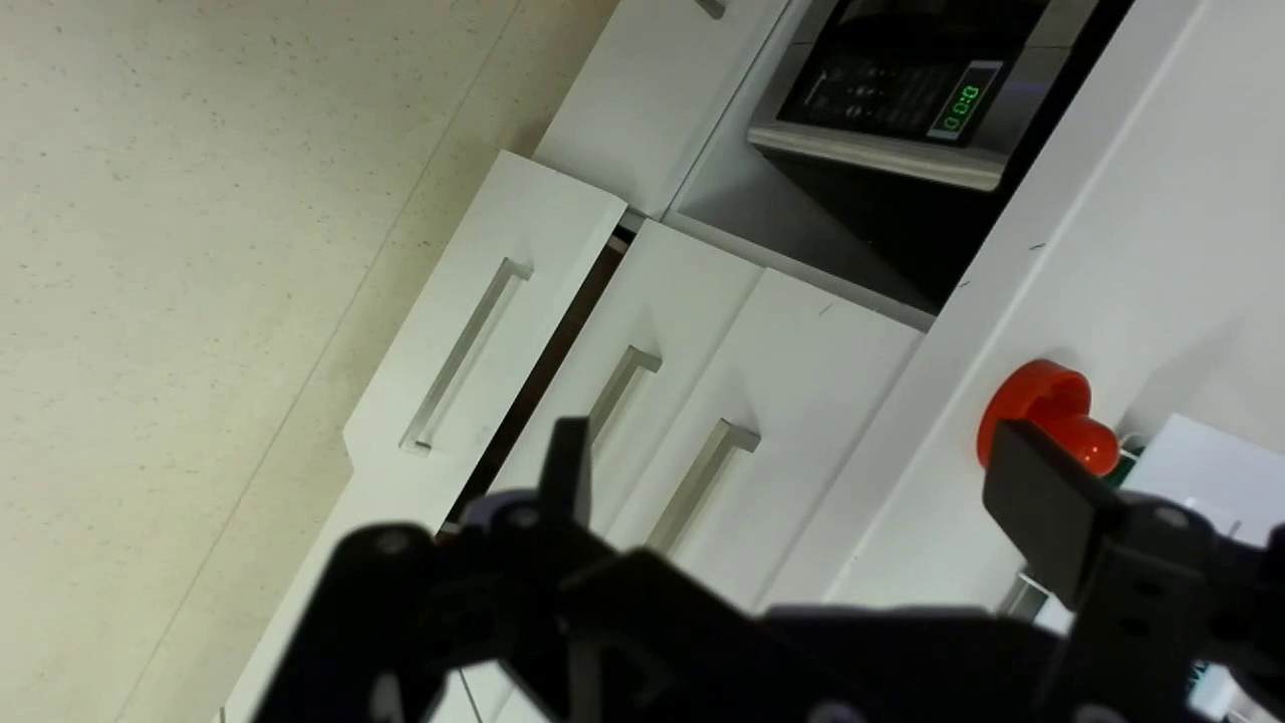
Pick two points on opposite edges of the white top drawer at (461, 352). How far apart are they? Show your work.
Actual span ≈ 42.2 cm
Edges: (389, 477), (565, 176)
Span in the image = √((565 − 389)² + (477 − 176)²) = 349 px
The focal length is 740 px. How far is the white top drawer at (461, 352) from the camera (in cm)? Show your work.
Distance from the camera = focal length × actual span / span in the image = 740 × 42.2 / 349 = 89.5 cm
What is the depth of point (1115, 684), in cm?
7.4
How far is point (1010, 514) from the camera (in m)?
0.149
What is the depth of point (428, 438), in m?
0.823
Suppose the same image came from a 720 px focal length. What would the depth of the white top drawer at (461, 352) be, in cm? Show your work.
Distance from the camera = focal length × actual span / span in the image = 720 × 42.2 / 349 = 87.1 cm
